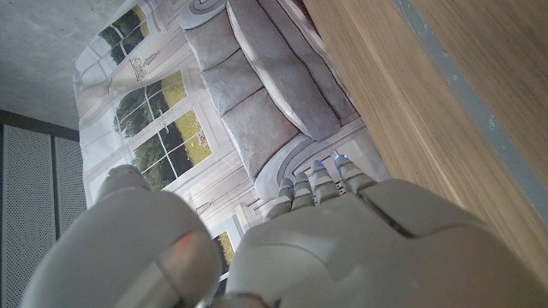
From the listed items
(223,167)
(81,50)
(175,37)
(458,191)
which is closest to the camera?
(458,191)

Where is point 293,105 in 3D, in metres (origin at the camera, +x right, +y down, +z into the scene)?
(0.061, -0.127, 0.502)

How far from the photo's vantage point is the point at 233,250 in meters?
0.475

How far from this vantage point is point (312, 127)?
482 millimetres

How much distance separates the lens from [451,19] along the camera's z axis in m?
0.169

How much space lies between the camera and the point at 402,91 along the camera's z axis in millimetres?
277

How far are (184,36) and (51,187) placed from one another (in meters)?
1.239

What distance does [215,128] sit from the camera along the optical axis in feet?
1.819

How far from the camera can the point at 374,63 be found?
1.042 ft

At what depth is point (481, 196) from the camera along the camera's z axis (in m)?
0.212

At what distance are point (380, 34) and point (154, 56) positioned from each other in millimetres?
771

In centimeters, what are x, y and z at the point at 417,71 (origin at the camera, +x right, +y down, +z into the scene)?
(17.9, -9.7, 23.2)

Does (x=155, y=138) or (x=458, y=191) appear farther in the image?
(x=155, y=138)

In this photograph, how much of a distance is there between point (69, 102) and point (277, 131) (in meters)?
1.504

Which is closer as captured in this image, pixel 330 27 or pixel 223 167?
pixel 330 27

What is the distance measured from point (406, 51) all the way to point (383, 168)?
26.8 centimetres

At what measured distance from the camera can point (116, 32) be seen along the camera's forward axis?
2.556 ft

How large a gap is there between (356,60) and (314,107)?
5.62 inches

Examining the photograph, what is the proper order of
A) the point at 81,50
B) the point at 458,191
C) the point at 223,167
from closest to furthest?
the point at 458,191 → the point at 223,167 → the point at 81,50

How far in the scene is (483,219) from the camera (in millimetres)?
222

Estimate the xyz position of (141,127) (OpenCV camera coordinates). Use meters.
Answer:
(-0.414, -0.094, 0.620)

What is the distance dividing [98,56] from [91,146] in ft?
1.300

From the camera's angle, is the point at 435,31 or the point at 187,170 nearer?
the point at 435,31
